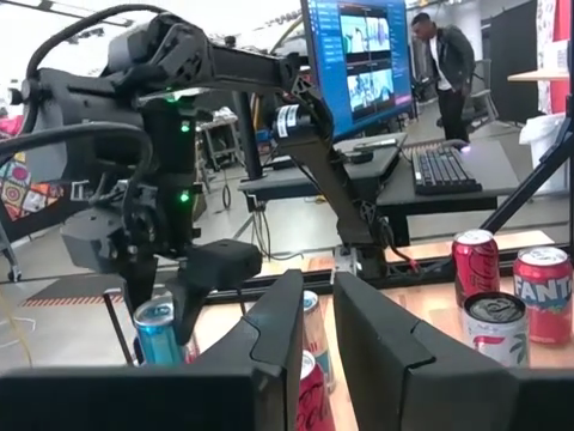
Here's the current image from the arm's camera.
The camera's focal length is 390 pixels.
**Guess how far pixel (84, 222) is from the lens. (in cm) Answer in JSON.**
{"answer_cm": 29.8}

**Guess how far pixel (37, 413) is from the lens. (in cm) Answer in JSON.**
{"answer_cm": 3.5}

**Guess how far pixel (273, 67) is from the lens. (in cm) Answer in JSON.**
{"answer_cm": 44.4}

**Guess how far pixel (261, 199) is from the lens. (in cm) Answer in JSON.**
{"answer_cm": 121.4}

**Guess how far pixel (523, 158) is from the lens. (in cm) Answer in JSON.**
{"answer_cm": 348.4}

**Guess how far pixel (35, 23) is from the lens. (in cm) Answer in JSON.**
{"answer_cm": 467.1}

